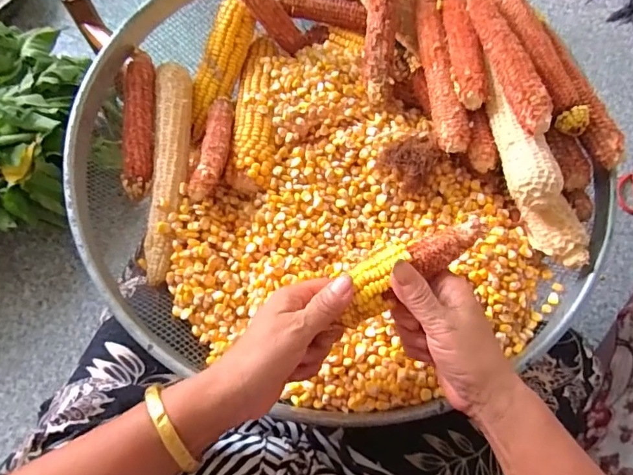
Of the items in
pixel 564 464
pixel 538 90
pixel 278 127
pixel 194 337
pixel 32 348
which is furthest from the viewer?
pixel 32 348

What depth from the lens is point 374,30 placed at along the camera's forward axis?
472mm

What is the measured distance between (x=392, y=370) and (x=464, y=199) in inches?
7.20

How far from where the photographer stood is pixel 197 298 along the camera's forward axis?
1.387ft

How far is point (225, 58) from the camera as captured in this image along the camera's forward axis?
50.4 cm

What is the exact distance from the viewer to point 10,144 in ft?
2.544

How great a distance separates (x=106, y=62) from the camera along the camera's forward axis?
1.528 feet

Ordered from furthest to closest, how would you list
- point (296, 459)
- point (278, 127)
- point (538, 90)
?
point (278, 127), point (538, 90), point (296, 459)

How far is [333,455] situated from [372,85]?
1.154ft

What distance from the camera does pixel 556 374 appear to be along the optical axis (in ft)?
1.444

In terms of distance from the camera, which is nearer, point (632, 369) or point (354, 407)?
point (354, 407)

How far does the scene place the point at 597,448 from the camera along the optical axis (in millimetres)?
481

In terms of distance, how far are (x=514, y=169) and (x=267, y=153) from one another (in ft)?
0.778

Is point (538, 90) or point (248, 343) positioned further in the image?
point (538, 90)

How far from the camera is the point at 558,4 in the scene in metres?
1.037

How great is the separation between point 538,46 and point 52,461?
0.496m

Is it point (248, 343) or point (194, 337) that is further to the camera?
point (194, 337)

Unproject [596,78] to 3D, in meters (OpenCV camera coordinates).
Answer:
(0.615, -0.348, 0.976)

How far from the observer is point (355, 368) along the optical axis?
393 millimetres

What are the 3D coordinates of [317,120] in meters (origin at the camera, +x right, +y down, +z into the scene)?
(0.003, -0.122, 0.482)

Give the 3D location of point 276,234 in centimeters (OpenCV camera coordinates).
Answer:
(-3.8, -0.2, 44.9)

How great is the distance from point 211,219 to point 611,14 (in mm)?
1081

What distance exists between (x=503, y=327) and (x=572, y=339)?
127 millimetres
